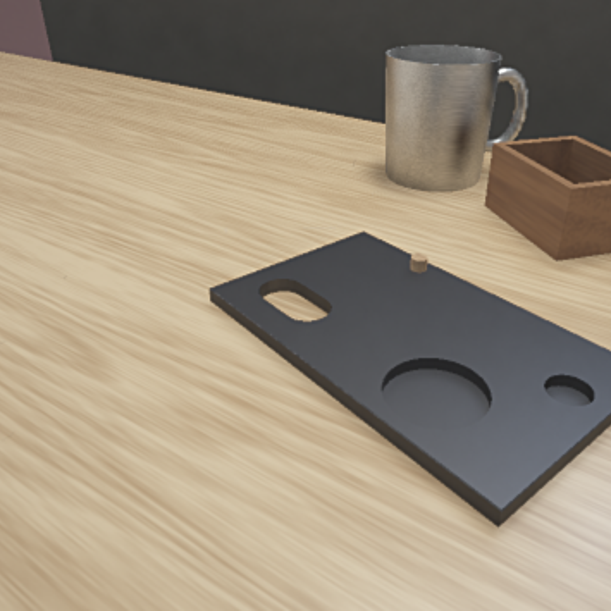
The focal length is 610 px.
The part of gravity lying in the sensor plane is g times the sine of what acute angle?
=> 58°
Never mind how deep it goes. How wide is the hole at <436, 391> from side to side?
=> 45 mm
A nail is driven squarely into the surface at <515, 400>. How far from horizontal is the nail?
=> 90°
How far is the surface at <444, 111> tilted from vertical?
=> 2°
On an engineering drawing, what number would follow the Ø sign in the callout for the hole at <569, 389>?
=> 20 mm
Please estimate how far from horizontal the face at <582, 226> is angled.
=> 90°
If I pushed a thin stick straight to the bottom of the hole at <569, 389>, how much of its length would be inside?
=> 6 mm
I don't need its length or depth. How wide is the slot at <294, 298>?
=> 24 mm
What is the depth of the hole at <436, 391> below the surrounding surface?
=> 6 mm
